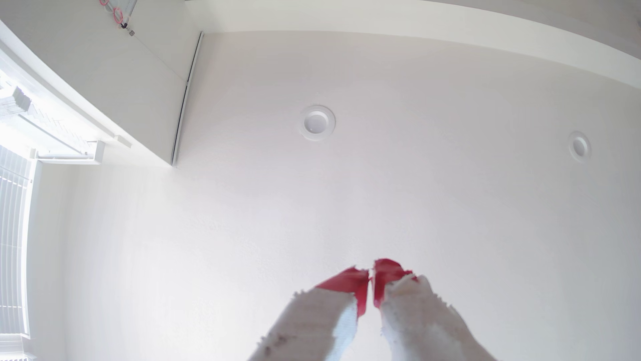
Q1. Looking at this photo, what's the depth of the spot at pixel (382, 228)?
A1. Roughly 55.5 cm from the viewpoint.

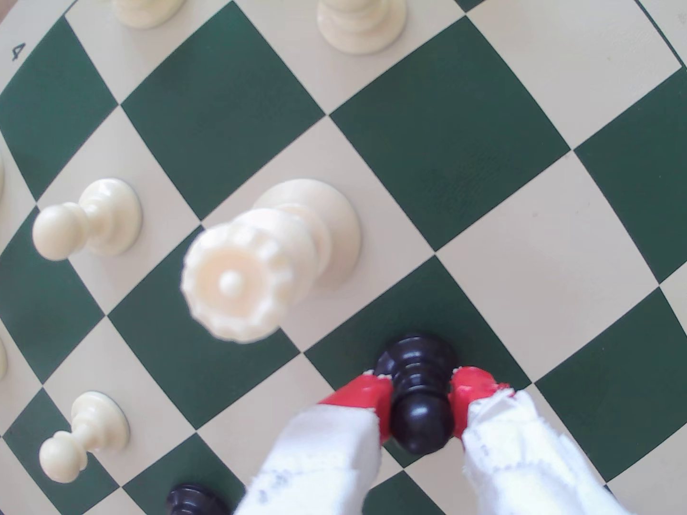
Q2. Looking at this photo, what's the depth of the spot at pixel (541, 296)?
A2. Roughly 12.2 cm from the viewpoint.

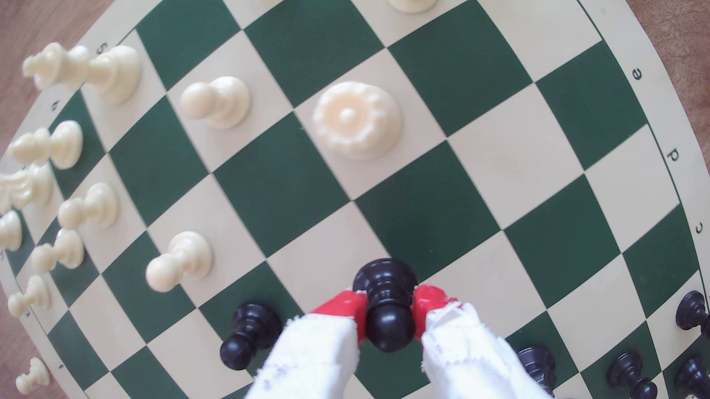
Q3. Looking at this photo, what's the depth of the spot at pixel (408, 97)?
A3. Roughly 14.8 cm from the viewpoint.

